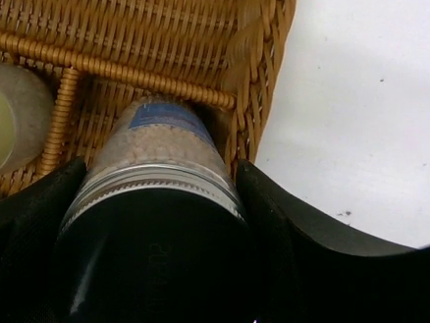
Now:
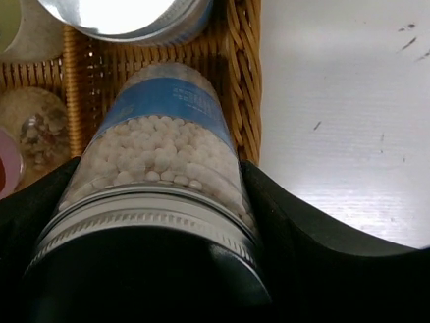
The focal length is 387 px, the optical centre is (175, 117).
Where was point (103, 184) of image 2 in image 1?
moved
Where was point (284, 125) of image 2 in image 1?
hidden
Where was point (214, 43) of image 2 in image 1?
hidden
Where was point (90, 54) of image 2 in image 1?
hidden
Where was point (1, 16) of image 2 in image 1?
out of view
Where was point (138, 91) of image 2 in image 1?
moved
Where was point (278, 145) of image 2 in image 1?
hidden
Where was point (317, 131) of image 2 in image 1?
hidden
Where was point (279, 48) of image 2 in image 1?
hidden
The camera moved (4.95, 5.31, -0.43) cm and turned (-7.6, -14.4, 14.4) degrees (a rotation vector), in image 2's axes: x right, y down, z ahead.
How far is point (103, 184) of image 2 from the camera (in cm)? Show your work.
Same point in image 1: it moved, so can't triangulate
Depth by eye ~ 9.3 cm
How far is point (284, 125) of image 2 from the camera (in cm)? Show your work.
Same point in image 1: hidden, so can't triangulate
Depth by eye ~ 27.3 cm
